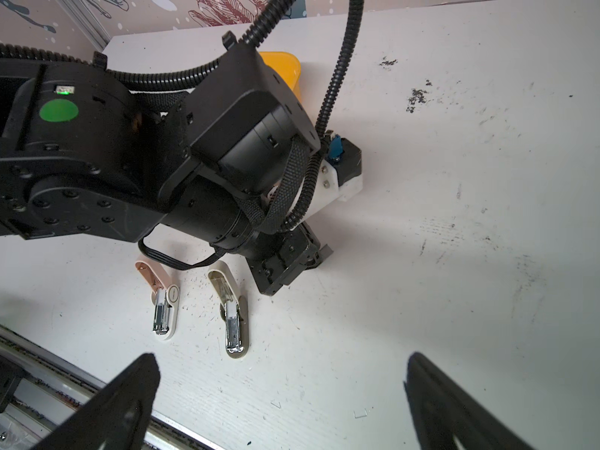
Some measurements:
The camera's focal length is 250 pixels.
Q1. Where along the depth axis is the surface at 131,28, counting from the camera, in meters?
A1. 0.673 meters

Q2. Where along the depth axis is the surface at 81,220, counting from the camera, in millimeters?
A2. 120 millimeters

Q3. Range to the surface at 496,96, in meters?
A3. 0.379 meters

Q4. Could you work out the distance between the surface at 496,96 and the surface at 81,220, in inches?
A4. 19.6 inches

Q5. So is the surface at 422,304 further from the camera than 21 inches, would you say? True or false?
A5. false

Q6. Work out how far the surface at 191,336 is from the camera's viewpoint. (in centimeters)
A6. 32.3 centimeters

